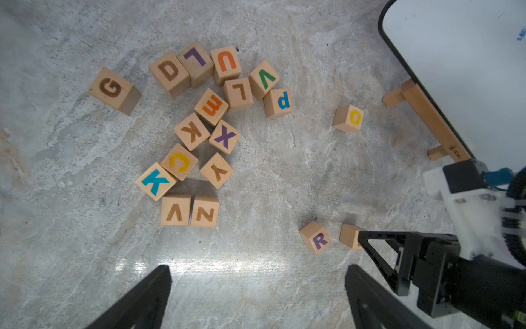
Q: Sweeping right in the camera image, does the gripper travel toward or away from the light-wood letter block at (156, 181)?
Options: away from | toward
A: away from
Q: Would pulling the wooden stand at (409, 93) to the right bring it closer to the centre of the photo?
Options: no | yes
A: no
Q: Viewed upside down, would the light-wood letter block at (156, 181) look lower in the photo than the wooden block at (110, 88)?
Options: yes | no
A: no
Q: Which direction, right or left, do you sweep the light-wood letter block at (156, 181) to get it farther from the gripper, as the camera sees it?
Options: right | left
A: left
